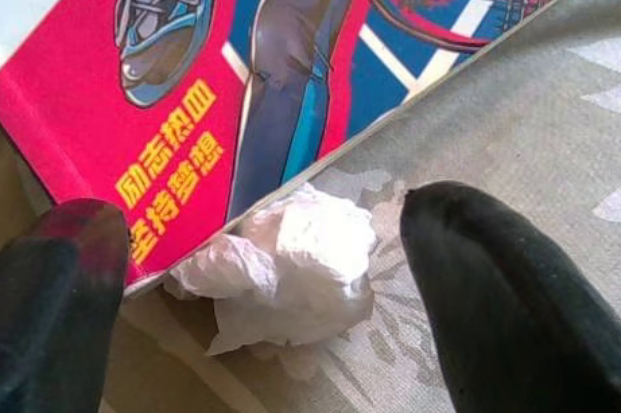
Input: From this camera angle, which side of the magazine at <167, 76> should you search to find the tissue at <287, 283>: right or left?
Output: Right.
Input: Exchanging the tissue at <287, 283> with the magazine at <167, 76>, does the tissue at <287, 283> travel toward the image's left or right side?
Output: Left.
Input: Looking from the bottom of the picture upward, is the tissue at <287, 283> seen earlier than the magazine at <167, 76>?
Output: Yes.
